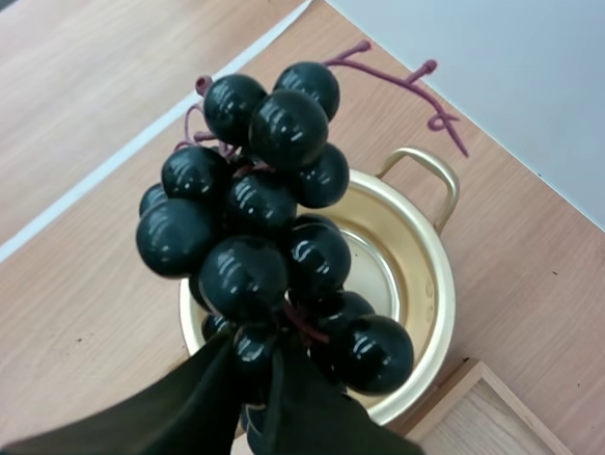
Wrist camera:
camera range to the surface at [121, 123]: 14.6 inches
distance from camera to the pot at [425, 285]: 9.4 inches
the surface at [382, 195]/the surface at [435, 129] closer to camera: the surface at [382, 195]
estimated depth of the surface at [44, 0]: 16.4 inches
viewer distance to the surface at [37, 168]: 14.2 inches
